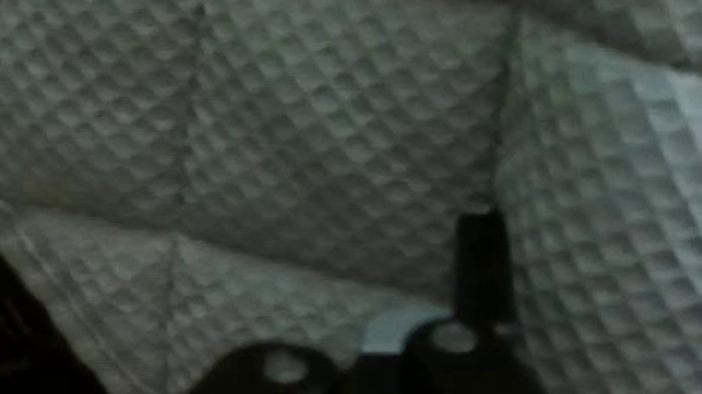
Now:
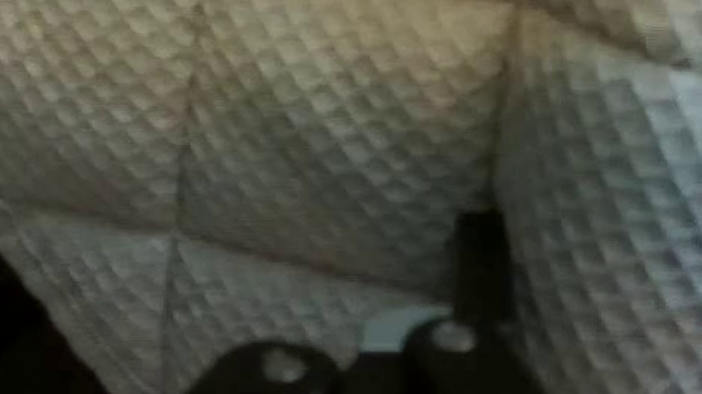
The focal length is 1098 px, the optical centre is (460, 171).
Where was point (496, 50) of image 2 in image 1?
moved
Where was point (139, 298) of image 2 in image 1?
moved
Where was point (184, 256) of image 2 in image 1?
moved
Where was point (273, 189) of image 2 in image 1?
moved
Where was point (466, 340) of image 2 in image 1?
on the gripper
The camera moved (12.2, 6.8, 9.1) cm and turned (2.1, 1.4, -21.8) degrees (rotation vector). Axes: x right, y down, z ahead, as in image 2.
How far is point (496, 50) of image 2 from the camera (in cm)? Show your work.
In image 1: it moved, so can't triangulate
Depth ≈ 15.3 cm
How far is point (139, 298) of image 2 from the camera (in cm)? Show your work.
In image 1: it moved, so can't triangulate
Depth ≈ 17.6 cm
